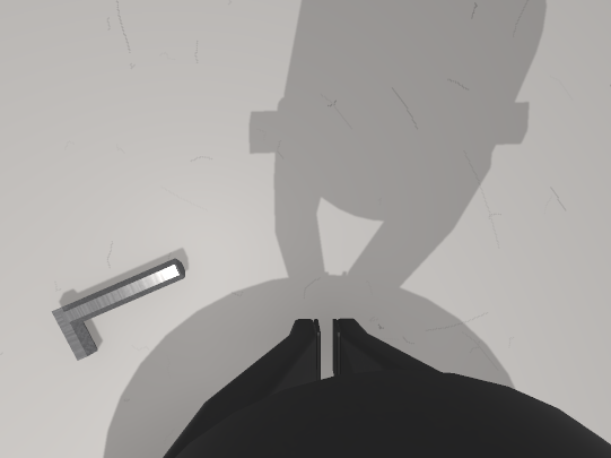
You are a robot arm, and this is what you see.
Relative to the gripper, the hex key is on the left.
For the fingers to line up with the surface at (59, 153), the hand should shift 10 centimetres left.
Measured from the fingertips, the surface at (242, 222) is 6 centimetres away.
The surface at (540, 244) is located 9 centimetres from the end effector's fingertips.
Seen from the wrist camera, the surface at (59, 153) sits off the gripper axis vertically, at 7 centimetres up.
